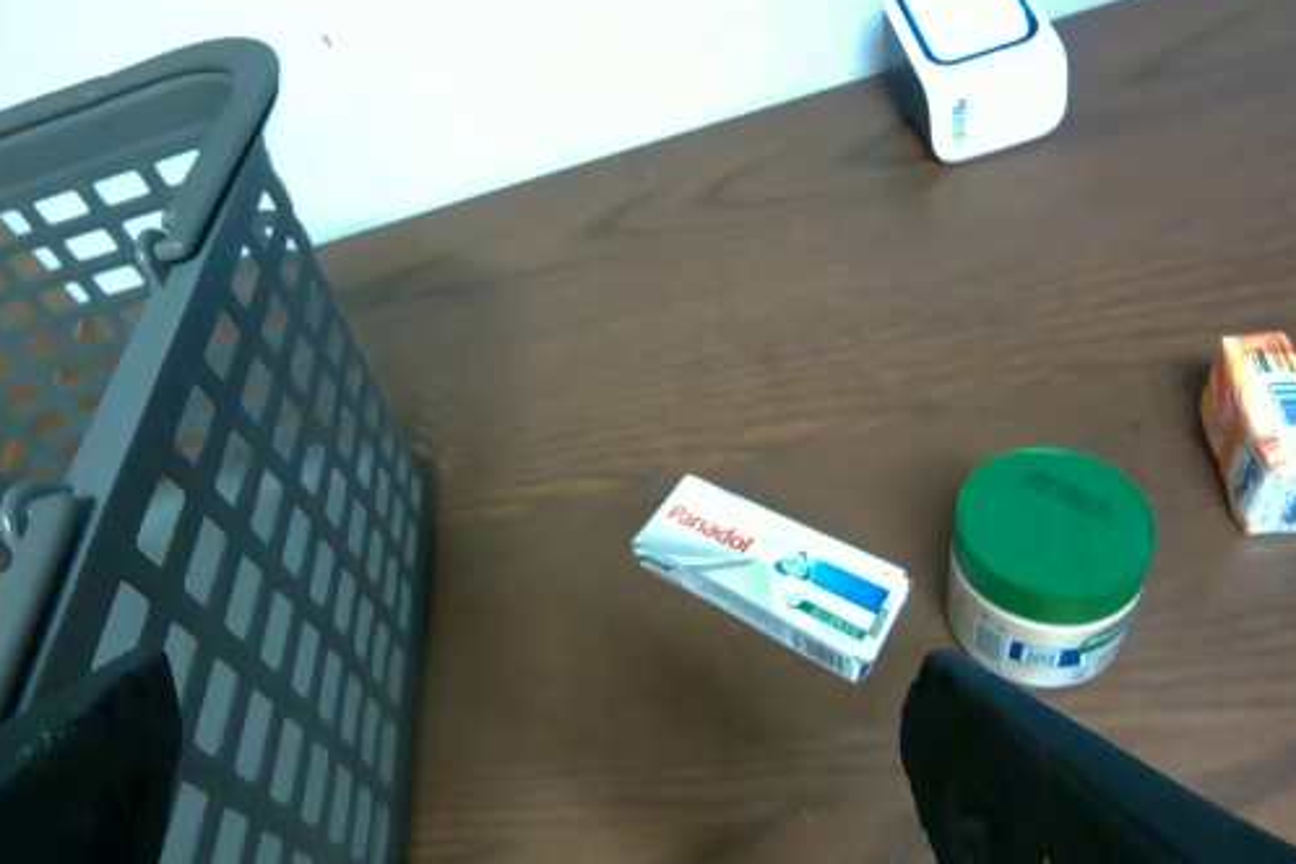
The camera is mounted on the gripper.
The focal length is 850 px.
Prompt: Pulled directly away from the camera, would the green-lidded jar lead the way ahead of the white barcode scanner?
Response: no

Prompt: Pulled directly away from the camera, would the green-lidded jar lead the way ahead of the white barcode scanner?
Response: no

